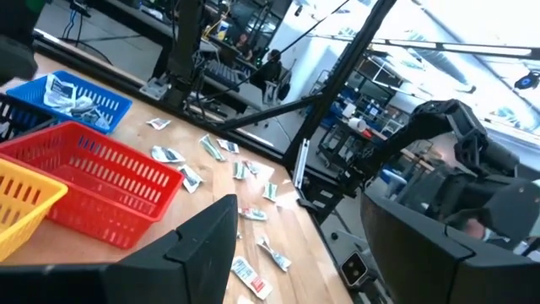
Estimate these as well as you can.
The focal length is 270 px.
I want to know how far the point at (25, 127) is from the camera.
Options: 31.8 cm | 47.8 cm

31.8 cm

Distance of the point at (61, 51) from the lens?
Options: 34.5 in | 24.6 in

24.6 in

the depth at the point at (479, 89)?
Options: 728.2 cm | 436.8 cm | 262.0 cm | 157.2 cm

436.8 cm

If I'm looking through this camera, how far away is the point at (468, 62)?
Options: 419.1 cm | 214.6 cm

419.1 cm

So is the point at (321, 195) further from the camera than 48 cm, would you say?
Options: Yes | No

Yes

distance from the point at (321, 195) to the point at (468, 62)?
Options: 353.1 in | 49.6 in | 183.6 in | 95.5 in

183.6 in

